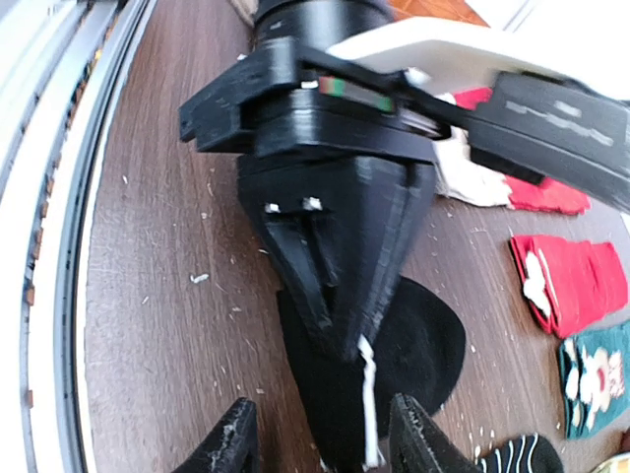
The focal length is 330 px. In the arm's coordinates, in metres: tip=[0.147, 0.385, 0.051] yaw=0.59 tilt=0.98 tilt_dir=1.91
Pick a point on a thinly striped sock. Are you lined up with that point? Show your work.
Thinly striped sock: at (530, 453)
Going straight down, the gripper lands at: (289, 412)
Offset right in the image ≈ 0.150 m
Offset up in the image ≈ -0.042 m
Image right, in the arm's axes = (cos(yaw), sin(yaw)) = (cos(0.59), sin(0.59)) = (0.831, 0.556)
Image up, in the arm's axes = (-sin(yaw), cos(yaw)) = (-0.556, 0.831)
Move = offset right × image right + offset up × image up = 0.150 × (0.831, 0.556) + (-0.042) × (-0.556, 0.831) = (0.148, 0.048) m
Target = tip + move = (0.147, 0.385) + (0.148, 0.048) = (0.295, 0.433) m
Length of the move = √(0.148² + 0.048²) = 0.156 m
Lined up (within 0.02 m)? 0.156 ≥ 0.02, so no
